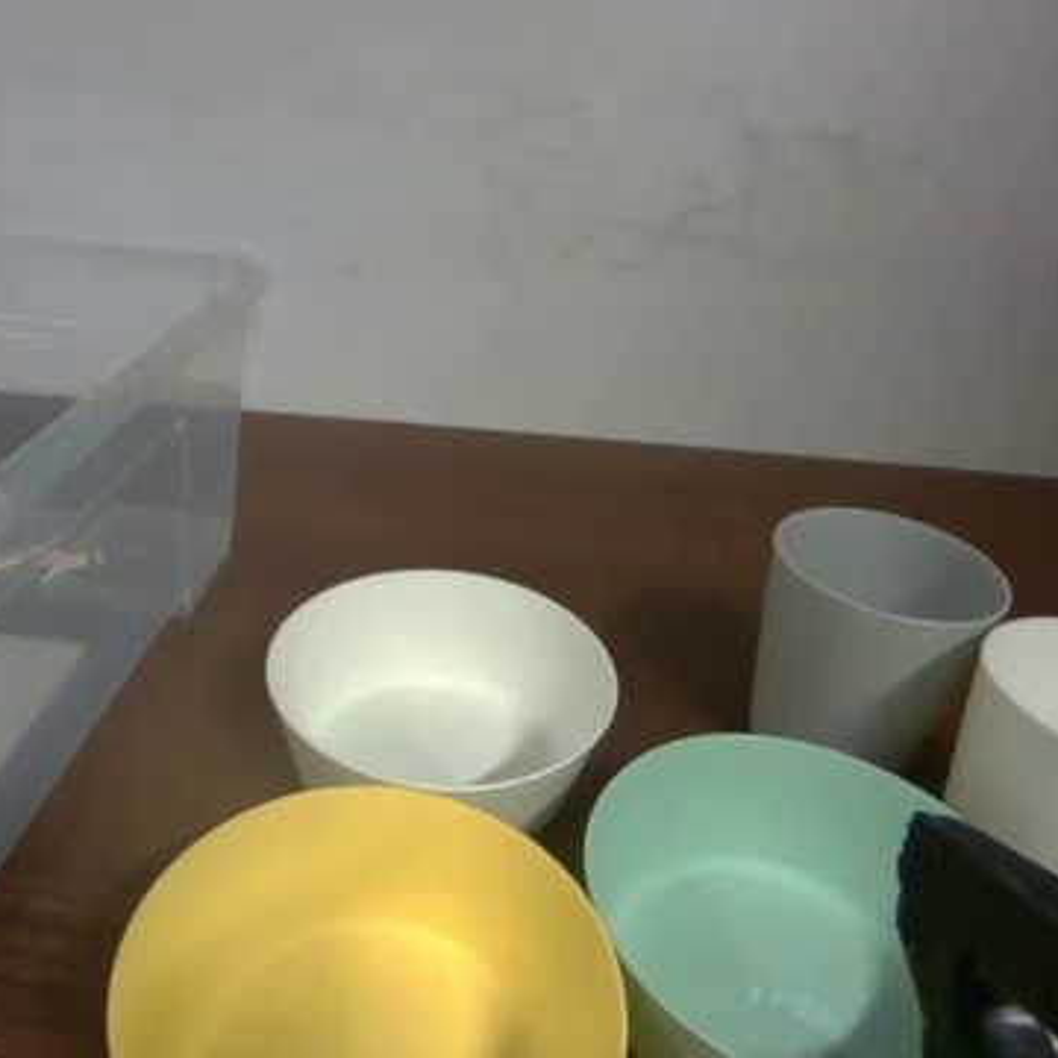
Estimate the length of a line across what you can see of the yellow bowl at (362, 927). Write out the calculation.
Real size ≈ 11.6 cm
Edges: (130, 922), (598, 922)
Size in pixels = 598 - 130 = 468 px
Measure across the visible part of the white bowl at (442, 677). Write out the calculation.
Real size ≈ 11.7 cm
Edges: (268, 655), (605, 722)
Size in pixels = sqrt((605 - 268)^2 + (722 - 655)^2) = 344 px
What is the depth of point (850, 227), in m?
0.540
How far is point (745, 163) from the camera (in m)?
0.530
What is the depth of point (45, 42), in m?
0.535
